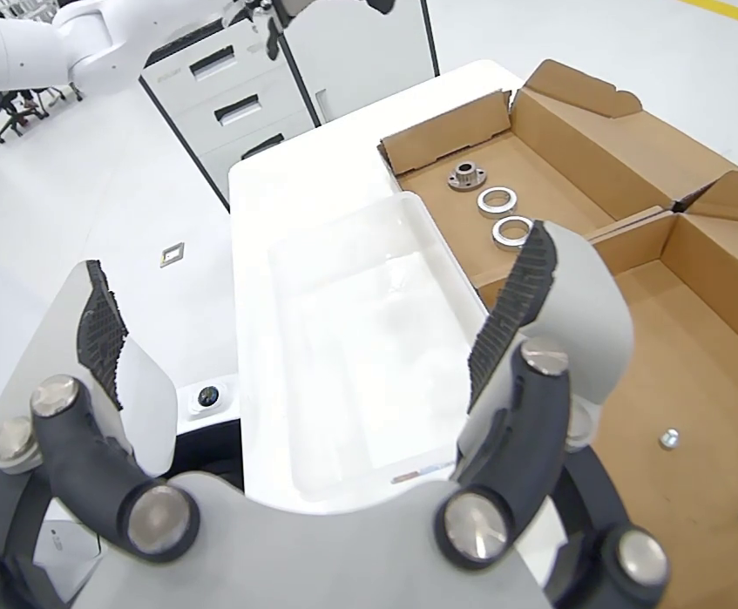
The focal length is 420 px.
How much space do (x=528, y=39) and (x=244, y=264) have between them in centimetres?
223.4

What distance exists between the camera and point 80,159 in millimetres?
2980

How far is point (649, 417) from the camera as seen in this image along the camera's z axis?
0.393 m

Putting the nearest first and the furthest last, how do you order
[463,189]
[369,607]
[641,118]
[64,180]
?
[369,607]
[463,189]
[641,118]
[64,180]

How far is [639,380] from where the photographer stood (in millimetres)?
411

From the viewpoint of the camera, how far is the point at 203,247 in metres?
1.804

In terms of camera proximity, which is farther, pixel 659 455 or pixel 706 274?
pixel 706 274

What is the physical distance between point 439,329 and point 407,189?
259 millimetres

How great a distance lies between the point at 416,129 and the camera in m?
0.629

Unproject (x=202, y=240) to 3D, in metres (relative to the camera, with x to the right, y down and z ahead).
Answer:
(-0.783, -0.285, 1.835)

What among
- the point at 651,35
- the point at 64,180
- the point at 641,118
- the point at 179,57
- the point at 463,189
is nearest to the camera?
the point at 463,189

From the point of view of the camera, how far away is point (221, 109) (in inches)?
39.93

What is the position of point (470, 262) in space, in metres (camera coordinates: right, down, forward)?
(0.119, -0.051, 0.535)

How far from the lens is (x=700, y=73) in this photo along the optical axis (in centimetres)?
160.5

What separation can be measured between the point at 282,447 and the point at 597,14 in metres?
2.656

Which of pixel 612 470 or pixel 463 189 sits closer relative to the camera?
pixel 612 470

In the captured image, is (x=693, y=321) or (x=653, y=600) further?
(x=693, y=321)

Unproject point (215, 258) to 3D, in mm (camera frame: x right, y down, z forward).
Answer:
(-676, -189, 1731)

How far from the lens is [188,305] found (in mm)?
1615

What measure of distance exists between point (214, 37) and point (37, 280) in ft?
6.377

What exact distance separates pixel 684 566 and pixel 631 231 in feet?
0.919

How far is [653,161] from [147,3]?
2.111ft

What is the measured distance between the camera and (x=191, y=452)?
89.6cm
